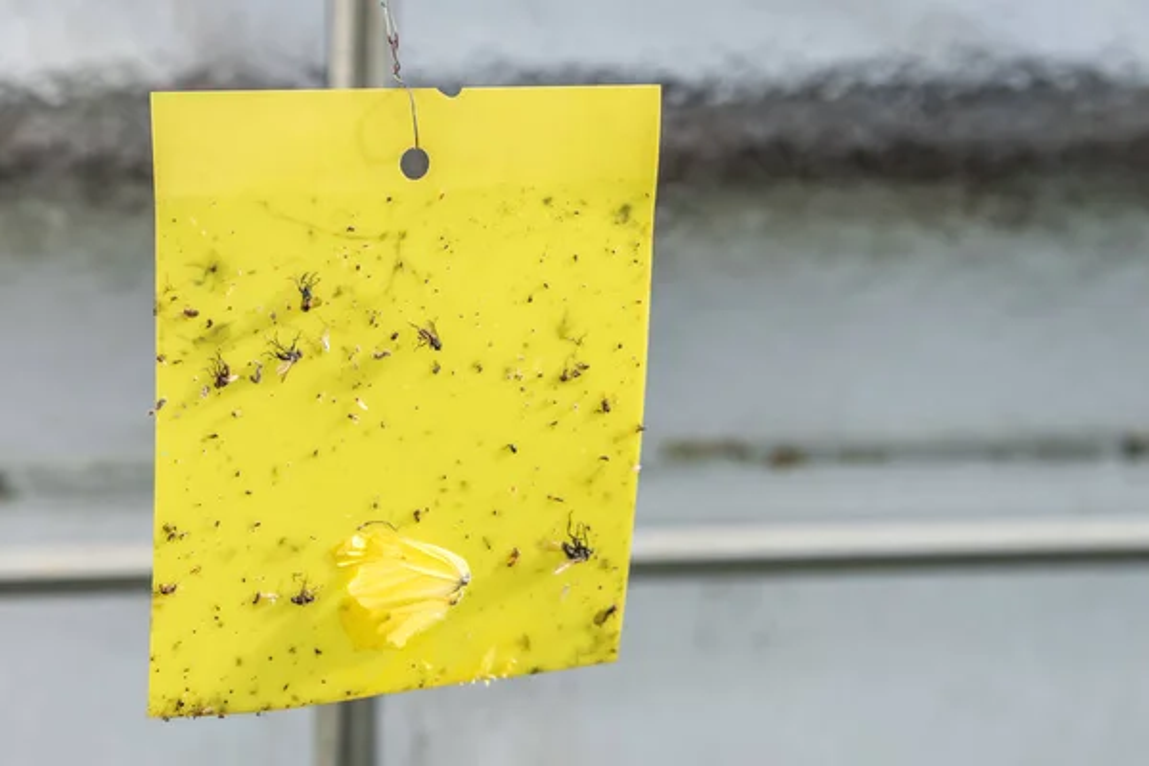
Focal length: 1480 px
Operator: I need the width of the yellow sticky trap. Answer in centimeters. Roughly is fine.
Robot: 11
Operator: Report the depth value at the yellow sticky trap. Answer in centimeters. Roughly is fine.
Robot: 32
